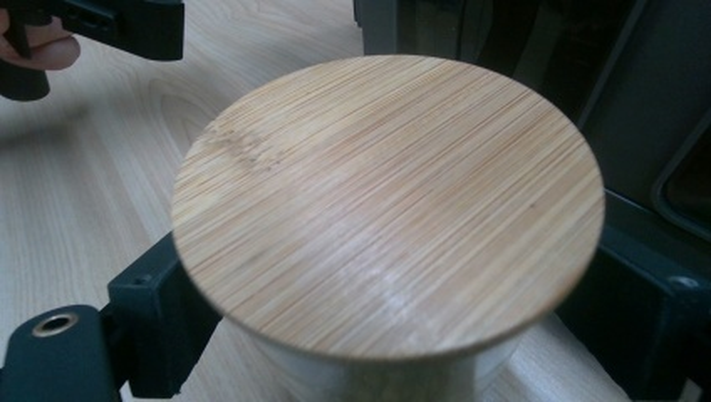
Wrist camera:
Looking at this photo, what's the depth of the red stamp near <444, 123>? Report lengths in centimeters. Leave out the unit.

red stamp not visible

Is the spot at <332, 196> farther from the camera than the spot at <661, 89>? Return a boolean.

false

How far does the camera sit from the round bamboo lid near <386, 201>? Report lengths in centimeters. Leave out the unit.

6.2

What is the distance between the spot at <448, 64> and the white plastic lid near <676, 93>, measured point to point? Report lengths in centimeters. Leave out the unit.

white plastic lid not visible

